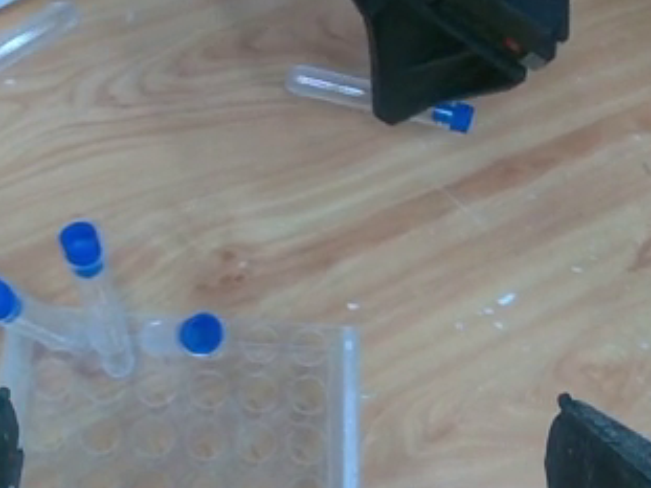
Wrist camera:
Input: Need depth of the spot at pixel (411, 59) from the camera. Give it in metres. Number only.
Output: 0.36
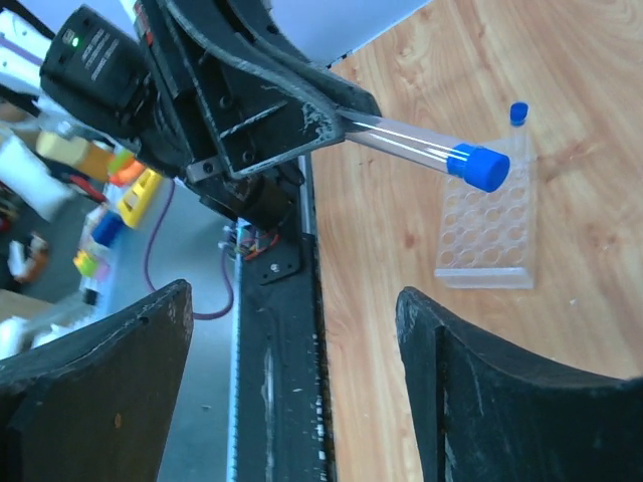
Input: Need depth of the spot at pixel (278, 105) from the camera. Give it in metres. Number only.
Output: 0.20
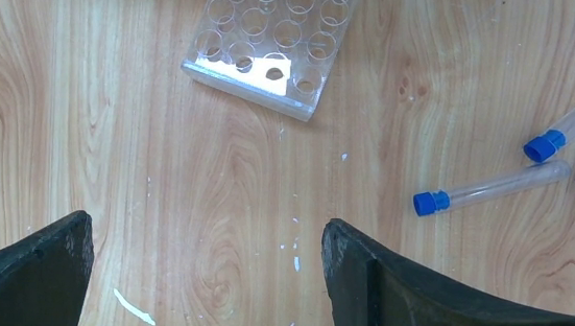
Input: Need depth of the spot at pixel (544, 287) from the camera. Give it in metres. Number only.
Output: 0.28
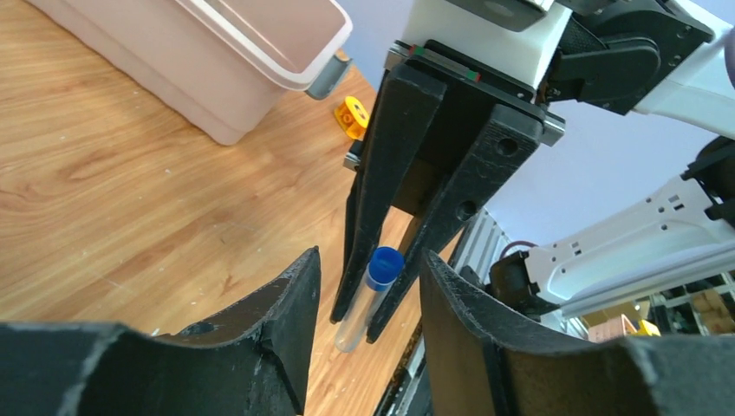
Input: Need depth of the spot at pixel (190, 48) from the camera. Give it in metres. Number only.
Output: 0.34
